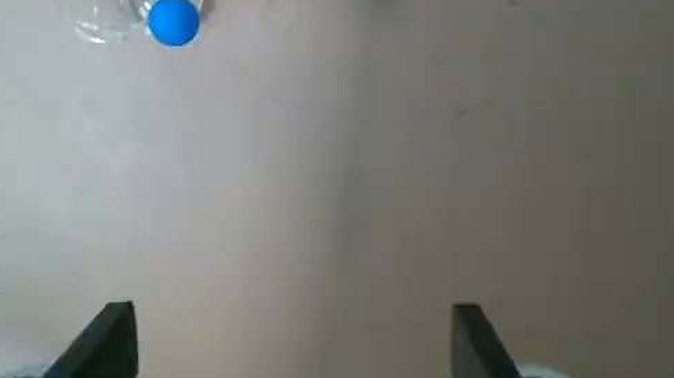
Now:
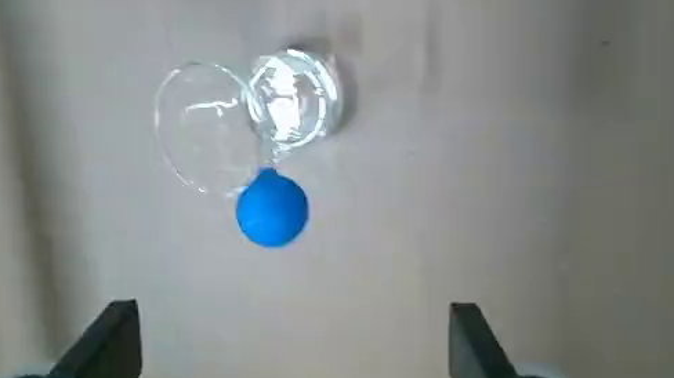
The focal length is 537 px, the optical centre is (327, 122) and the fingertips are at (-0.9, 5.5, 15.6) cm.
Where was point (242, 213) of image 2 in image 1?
[153, 20]
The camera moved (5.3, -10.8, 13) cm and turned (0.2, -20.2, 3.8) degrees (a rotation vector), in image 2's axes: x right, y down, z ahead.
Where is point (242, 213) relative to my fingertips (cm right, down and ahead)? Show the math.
In image 1: (153, 20)
Lens distortion: small
Without the rotation = (153, 20) rotated by (-0.2, 20.2, -3.8) degrees = (342, 32)
Parallax in y = 32 - 213 = -181 px
Pixels from centre = 32 - 122 = -90 px
Depth = (focal length * move down - pixels from centre * move ahead) / parallax = (537 * (-10.8) - (-90) * 13) / (-181) = (-5799.6 - (-1170)) / (-181) = -4629.6 / (-181) = 25.6 cm
Right of the camera = (x - centre x) * depth / focal length = (242 - 327) * 25.6 / 537 = -4.1 cm
Down from the camera = (y - centre y) * depth / focal length = (213 - 122) * 25.6 / 537 = 4.3 cm
From the fingertips = (right, down, depth) - fingertips = (-4.1, 4.3, 25.6) - (-0.9, 5.5, 15.6) = (-3.2, -1.2, 10.0) cm
Between the fingers? no
